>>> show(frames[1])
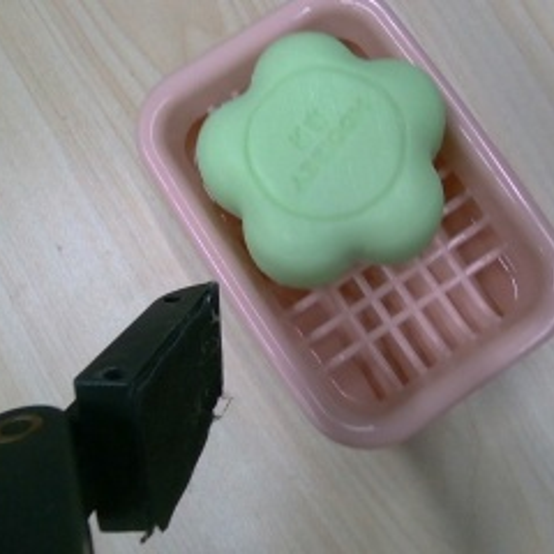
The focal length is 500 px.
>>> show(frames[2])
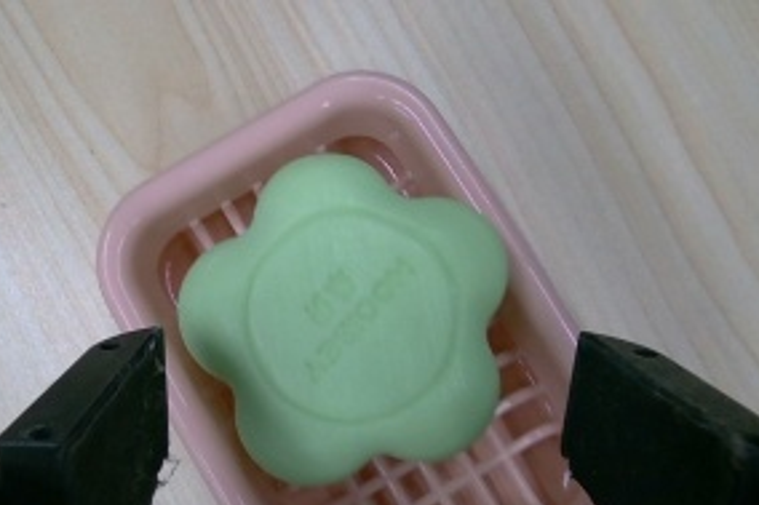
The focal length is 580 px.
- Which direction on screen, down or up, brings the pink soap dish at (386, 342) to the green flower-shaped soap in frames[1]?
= up
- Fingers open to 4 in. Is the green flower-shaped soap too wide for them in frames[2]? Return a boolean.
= false
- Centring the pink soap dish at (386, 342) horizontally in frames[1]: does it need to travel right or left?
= left
